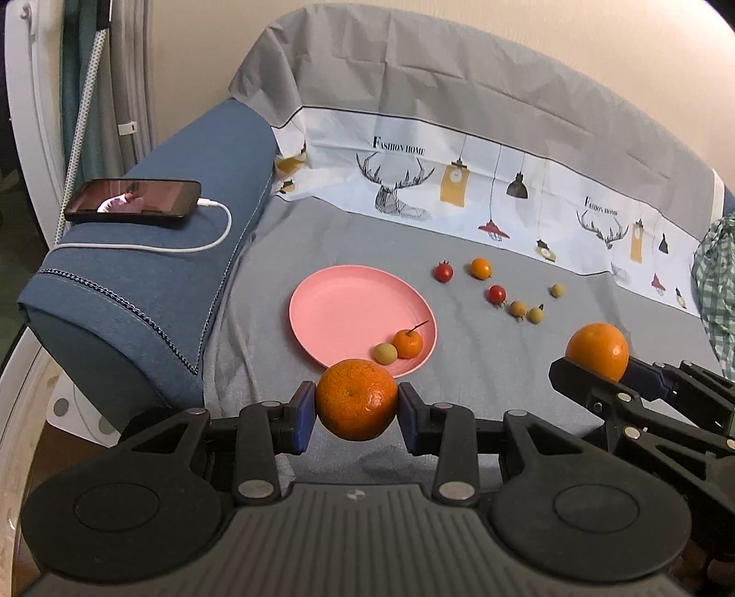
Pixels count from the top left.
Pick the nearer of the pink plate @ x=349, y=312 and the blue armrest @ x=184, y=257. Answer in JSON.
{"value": "blue armrest"}
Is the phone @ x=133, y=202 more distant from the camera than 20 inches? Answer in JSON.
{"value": false}
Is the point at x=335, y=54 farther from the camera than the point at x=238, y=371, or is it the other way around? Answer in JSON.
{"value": "point at x=335, y=54"}
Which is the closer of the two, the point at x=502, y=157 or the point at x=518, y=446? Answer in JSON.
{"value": "point at x=518, y=446"}
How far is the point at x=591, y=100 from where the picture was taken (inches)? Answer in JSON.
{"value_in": 24.9}
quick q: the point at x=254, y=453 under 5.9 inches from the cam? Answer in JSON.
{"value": true}
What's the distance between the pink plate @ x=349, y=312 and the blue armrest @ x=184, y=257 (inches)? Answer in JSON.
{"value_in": 9.4}
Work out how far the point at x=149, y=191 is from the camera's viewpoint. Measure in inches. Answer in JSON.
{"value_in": 12.5}
